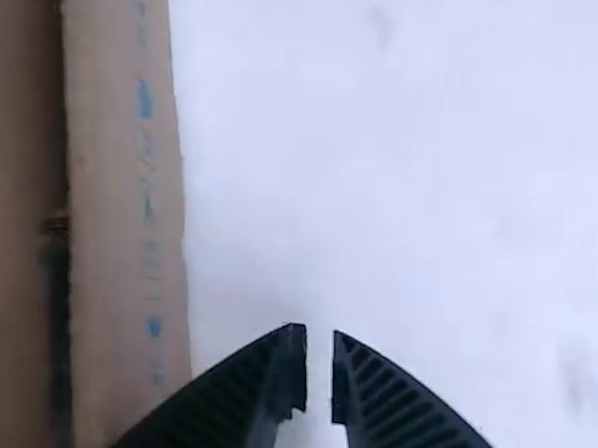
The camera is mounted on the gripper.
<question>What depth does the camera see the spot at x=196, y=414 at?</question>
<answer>4.2 inches</answer>
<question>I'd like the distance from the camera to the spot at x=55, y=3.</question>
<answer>7.0 inches</answer>
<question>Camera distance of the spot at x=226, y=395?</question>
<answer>4.4 inches</answer>
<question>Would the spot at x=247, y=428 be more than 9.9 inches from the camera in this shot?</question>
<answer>nope</answer>
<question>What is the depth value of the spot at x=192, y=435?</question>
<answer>3.9 inches</answer>
